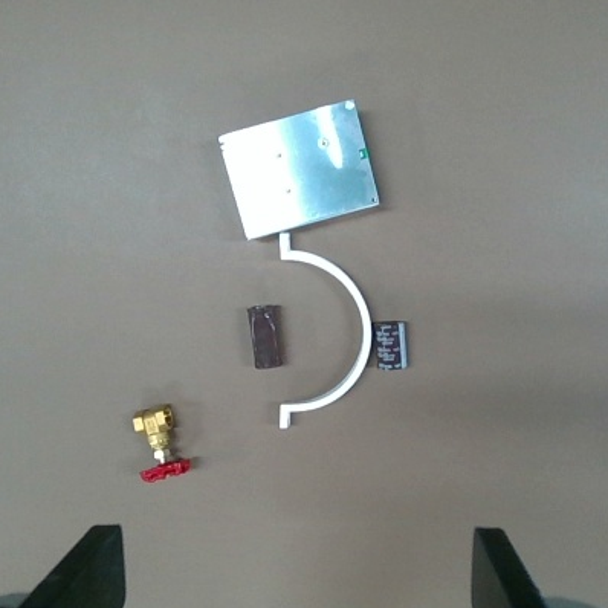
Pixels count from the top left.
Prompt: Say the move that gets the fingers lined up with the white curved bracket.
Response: left: 3.6 centimetres; up: 10.7 centimetres

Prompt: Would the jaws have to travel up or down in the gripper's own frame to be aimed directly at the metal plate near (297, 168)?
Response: up

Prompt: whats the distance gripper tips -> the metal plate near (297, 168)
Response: 44.2 centimetres

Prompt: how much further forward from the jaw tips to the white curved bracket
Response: 42.6 centimetres

